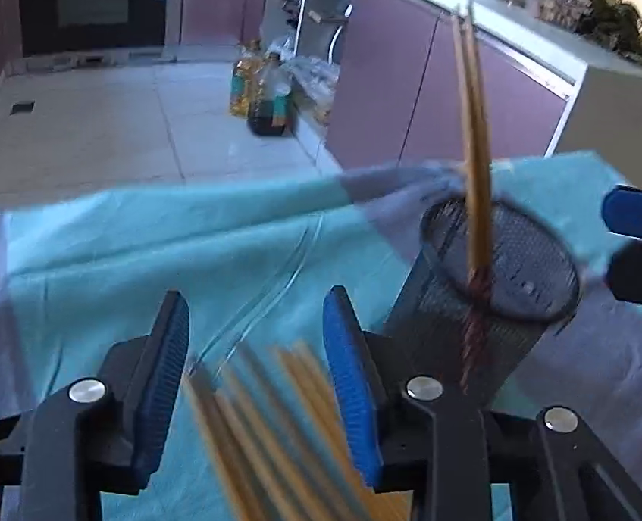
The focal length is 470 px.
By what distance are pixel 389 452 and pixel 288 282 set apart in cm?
20.8

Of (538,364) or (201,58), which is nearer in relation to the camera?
(538,364)

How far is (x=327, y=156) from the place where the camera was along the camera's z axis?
158.9cm

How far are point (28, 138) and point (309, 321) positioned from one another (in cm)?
169.5

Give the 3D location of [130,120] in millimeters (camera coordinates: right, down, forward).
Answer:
(-756, -549, 1694)

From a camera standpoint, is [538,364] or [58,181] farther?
[58,181]

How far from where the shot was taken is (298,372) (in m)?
0.24

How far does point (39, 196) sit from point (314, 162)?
3.211 feet

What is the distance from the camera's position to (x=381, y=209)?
0.35 metres

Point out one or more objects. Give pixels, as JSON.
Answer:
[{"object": "black mesh cup", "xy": [483, 305]}]

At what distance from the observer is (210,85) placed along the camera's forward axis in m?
2.03

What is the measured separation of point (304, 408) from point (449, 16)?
94.3 cm

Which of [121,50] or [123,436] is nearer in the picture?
[123,436]

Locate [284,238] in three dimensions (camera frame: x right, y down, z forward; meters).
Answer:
(-0.023, -0.014, 0.300)

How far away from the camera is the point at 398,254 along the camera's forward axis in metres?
0.32

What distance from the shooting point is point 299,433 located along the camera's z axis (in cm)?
21.3

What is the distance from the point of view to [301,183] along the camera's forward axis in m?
0.35

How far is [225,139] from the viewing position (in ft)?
5.62
